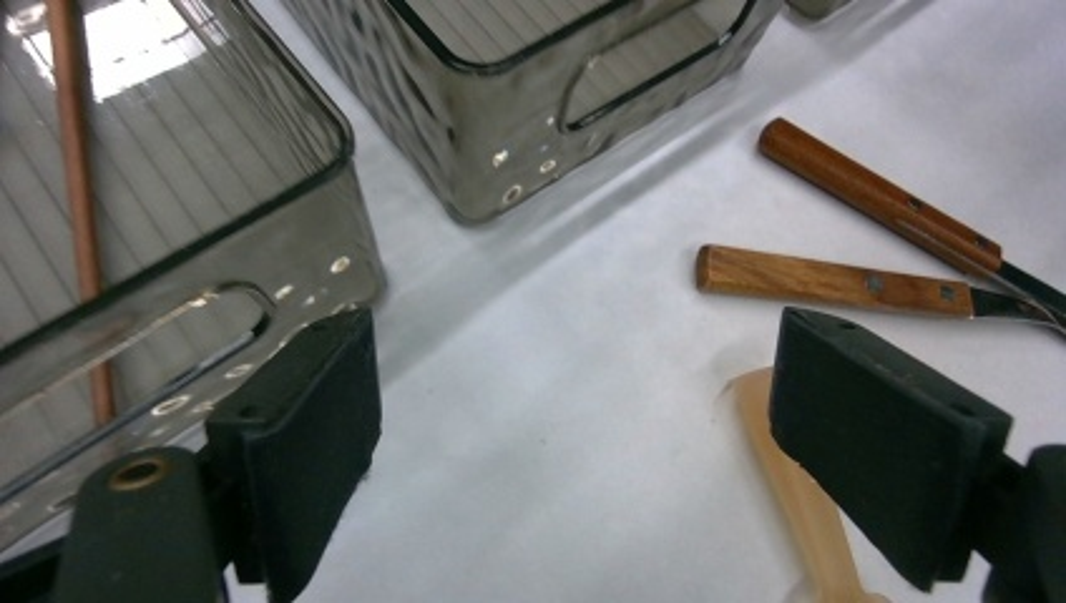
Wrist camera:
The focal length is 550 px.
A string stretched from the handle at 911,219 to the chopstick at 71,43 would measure thirty-two centimetres.
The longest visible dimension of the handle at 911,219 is ten centimetres.
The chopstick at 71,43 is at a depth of twenty centimetres.
